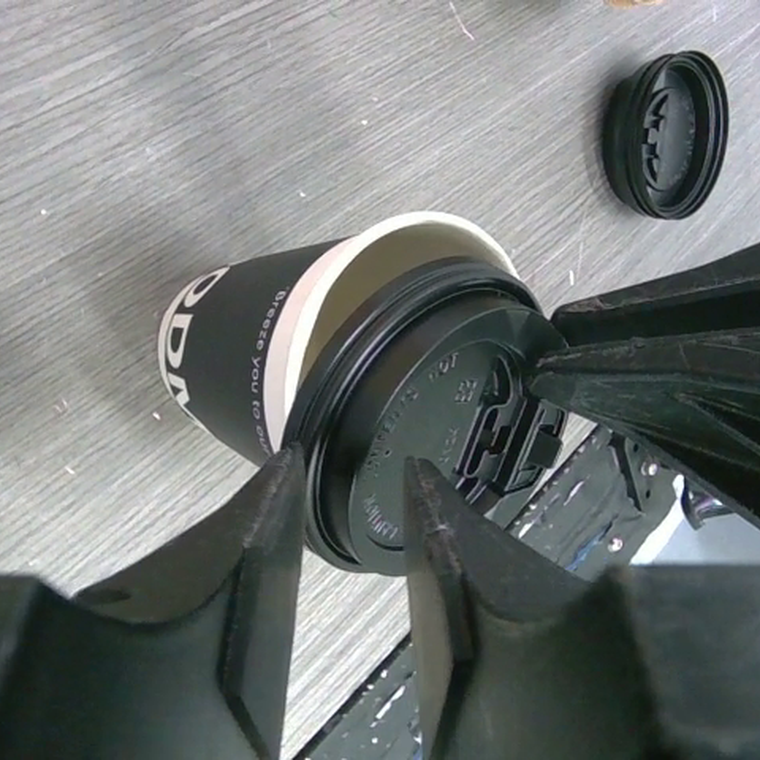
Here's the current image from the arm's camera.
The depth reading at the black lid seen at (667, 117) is 39.5 centimetres.
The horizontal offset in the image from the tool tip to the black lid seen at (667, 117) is 18.0 centimetres to the right.
